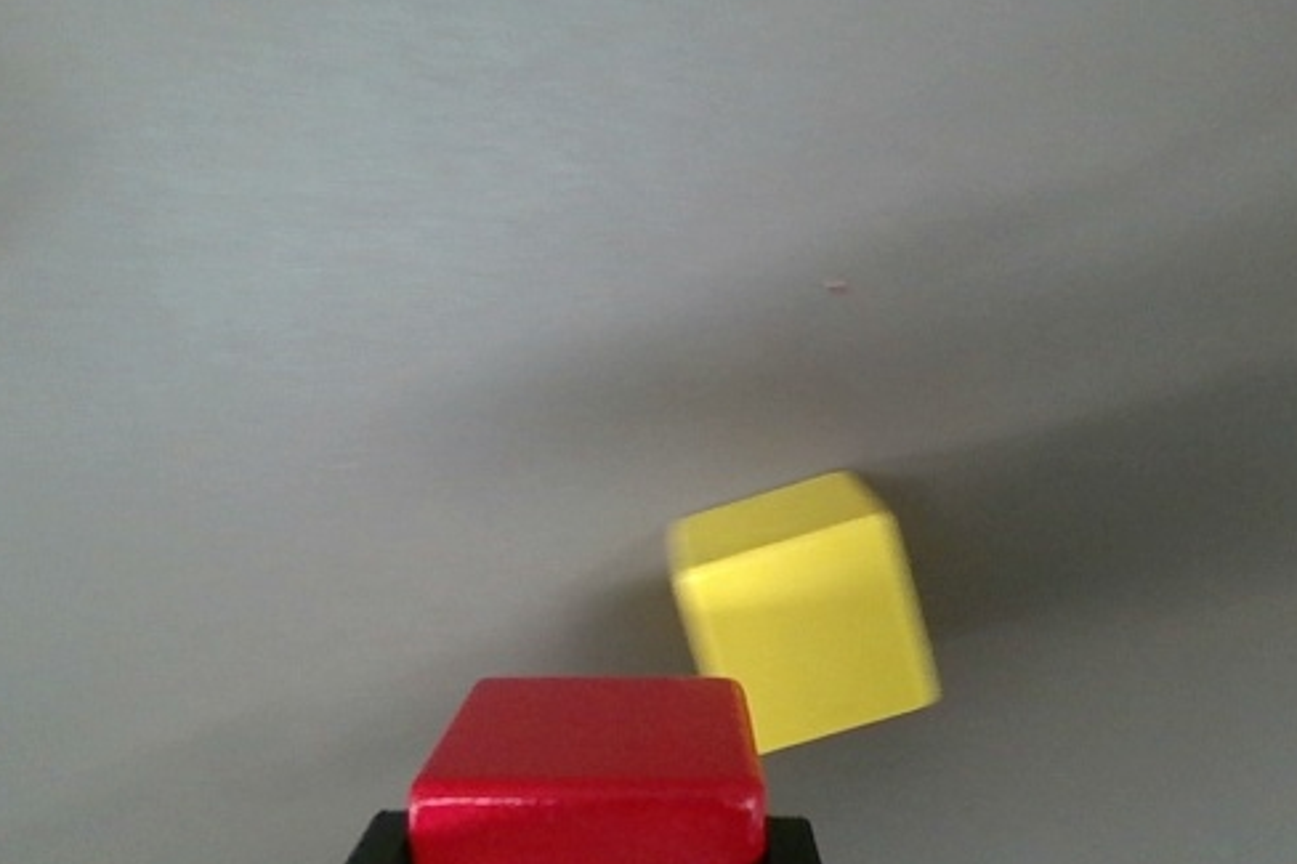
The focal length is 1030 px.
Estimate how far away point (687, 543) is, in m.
0.273
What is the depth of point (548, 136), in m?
0.263
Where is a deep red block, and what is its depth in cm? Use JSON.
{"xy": [591, 857], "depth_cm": 14.6}
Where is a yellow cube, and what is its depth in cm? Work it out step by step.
Position in the image: (803, 610)
Endpoints: (767, 494), (835, 731)
Size in pixels = sqrt((835 - 767)^2 + (731 - 494)^2) = 247 px
Real size: about 6.4 cm
Distance from the camera = focal length * real size / size in pixels = 1030 * 6.4 / 247 = 26.7 cm
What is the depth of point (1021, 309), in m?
0.275
